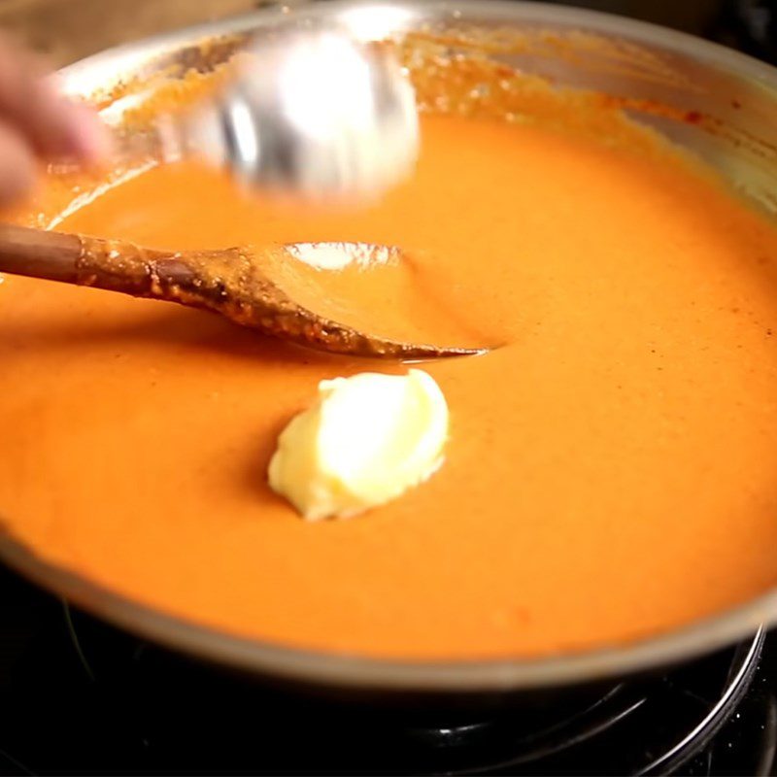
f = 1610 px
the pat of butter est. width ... 4 cm
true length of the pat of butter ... 5 cm
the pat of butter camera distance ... 42 cm
